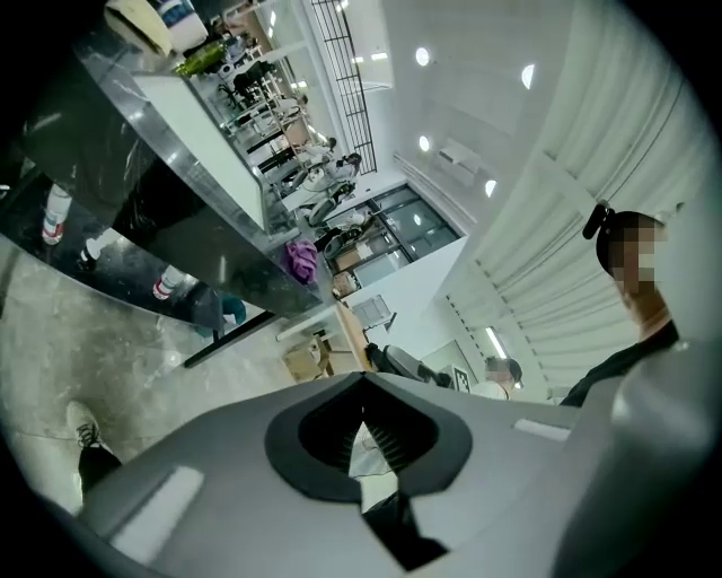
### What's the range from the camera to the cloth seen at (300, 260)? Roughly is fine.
About 0.5 m.

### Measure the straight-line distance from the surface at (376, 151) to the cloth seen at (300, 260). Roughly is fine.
About 7.2 m.

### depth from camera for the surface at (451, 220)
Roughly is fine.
About 4.9 m.

